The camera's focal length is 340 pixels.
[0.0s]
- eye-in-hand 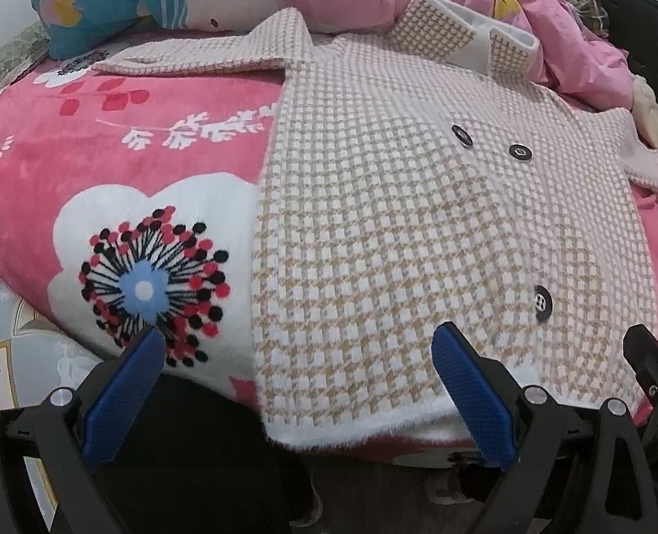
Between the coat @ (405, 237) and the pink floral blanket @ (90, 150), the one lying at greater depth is the pink floral blanket.
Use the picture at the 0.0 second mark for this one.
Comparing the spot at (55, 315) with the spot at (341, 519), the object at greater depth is the spot at (341, 519).
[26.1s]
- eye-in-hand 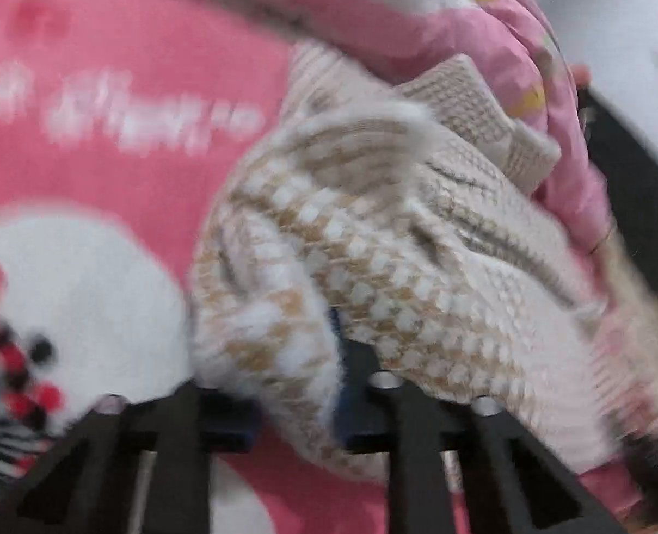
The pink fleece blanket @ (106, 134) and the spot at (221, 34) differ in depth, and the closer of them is the pink fleece blanket @ (106, 134).
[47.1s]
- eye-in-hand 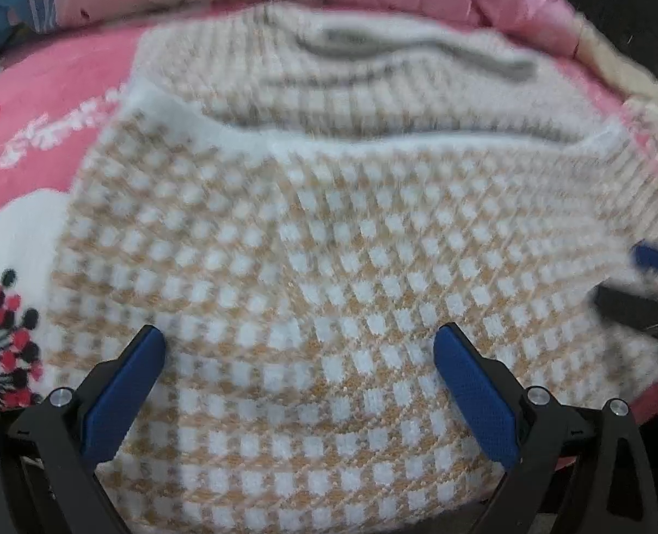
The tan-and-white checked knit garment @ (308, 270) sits 12.4 cm from the camera.
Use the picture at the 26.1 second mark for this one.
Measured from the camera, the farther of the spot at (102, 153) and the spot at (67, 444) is the spot at (102, 153).
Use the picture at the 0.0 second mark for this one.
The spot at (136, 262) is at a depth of 22.3 cm.
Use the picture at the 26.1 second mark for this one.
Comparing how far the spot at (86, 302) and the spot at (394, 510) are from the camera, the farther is the spot at (86, 302).
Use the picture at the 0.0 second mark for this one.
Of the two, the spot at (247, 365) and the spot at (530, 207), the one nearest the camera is the spot at (247, 365).
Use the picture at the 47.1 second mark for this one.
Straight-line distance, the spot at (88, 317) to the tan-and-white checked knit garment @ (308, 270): 8.5 cm.
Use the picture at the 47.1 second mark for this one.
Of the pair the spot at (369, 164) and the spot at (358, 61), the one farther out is the spot at (358, 61).
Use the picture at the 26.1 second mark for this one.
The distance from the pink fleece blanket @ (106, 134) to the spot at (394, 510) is 19.7 cm.
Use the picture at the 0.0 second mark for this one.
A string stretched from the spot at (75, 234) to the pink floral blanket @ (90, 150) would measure 12.1 cm.
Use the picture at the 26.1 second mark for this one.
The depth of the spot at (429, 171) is 23.8 cm.
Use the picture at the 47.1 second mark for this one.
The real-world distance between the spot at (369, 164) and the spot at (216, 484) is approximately 14.2 cm.
